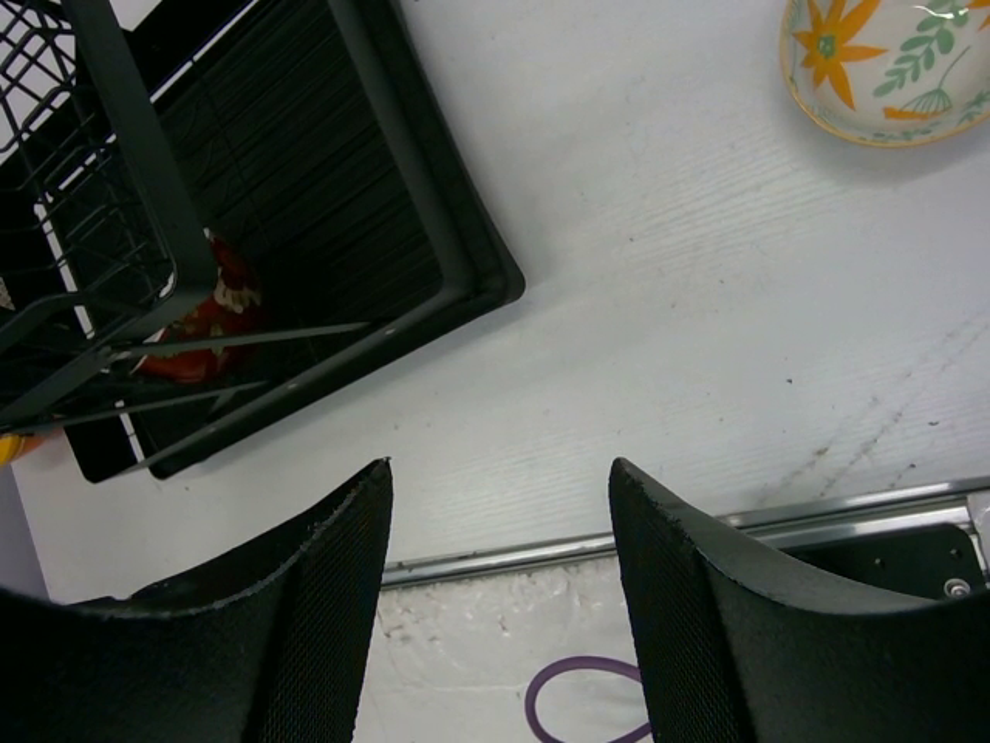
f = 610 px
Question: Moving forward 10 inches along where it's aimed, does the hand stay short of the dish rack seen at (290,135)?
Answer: Yes.

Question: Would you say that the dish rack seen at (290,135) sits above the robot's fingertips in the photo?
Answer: Yes.

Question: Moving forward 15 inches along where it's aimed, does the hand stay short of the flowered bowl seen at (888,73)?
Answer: No.

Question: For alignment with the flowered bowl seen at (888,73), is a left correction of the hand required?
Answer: No.

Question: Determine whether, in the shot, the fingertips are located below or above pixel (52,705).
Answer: In the shot, the fingertips are above pixel (52,705).

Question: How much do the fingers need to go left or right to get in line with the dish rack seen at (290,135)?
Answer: It's 6.9 inches to the left.

